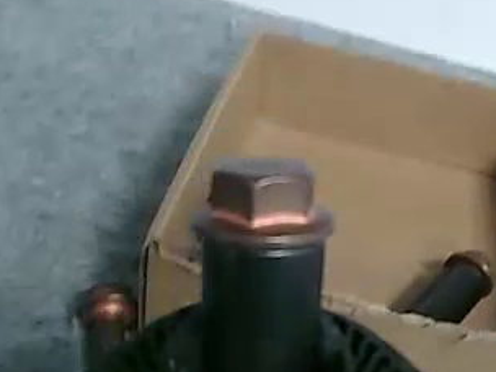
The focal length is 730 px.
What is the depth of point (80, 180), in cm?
31.4
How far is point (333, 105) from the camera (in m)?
0.358
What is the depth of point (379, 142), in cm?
36.8
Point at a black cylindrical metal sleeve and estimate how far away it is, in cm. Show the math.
Pixel: (260, 291)
Endpoints: (202, 351), (318, 353)
Size in the image = sqrt((318 - 202)^2 + (353 - 351)^2) = 116 px
Real size ≈ 1.8 cm
Depth = focal length * real size / size in the image = 730 * 1.8 / 116 = 11.3 cm
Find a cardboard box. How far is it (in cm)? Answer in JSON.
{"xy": [431, 163], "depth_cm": 37.0}
